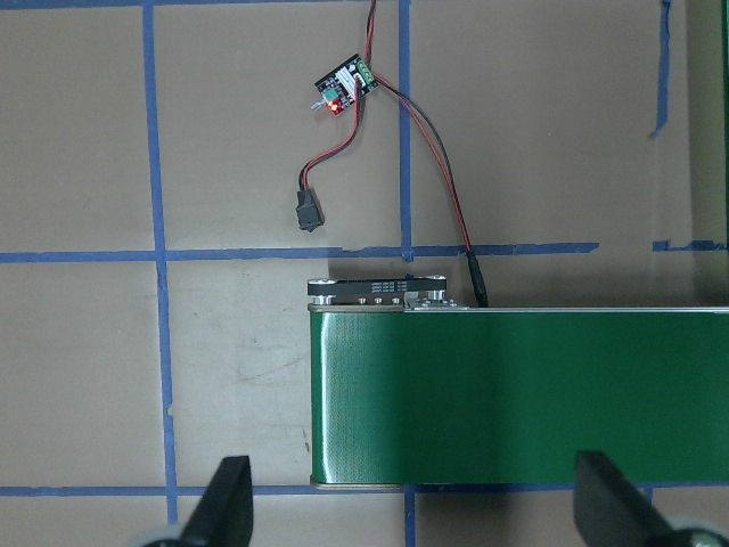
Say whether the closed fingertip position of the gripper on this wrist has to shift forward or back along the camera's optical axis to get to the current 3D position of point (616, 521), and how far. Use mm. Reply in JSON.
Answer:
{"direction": "back", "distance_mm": 41}

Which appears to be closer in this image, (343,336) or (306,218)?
(343,336)

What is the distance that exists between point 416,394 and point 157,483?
290mm

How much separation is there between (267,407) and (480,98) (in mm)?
364

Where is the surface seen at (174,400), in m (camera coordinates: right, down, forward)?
(-0.192, 0.124, 0.526)

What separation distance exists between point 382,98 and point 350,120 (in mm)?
36

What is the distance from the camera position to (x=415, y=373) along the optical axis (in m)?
0.444

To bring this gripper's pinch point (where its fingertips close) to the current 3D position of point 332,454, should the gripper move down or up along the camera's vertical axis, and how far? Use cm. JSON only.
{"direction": "down", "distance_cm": 9.4}

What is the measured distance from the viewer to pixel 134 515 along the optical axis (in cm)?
53.7

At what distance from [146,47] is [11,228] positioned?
0.219 meters

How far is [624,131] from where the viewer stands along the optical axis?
50.0cm

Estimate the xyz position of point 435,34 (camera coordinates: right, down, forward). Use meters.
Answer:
(0.064, -0.225, 0.494)

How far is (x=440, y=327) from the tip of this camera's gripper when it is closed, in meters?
0.285

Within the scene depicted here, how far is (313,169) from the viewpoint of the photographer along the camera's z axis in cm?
50.6

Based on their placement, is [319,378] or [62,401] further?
[62,401]

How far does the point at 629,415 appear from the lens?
0.448 meters

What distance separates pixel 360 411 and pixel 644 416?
0.791 feet

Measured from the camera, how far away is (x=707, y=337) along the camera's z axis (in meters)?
0.443

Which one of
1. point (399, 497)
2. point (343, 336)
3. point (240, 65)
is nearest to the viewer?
point (343, 336)

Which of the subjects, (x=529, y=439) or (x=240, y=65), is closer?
(x=529, y=439)

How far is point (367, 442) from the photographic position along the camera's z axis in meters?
0.448

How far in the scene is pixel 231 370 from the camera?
1.718 ft

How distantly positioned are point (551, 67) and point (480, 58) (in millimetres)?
68

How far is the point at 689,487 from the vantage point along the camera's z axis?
529 millimetres

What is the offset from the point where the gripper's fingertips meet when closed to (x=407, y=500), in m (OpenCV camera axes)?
(0.028, 0.170, 0.372)

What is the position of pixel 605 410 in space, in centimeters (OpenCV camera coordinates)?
(20.2, 11.5, 44.8)

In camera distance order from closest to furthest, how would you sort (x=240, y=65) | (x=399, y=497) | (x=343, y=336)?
(x=343, y=336) < (x=240, y=65) < (x=399, y=497)
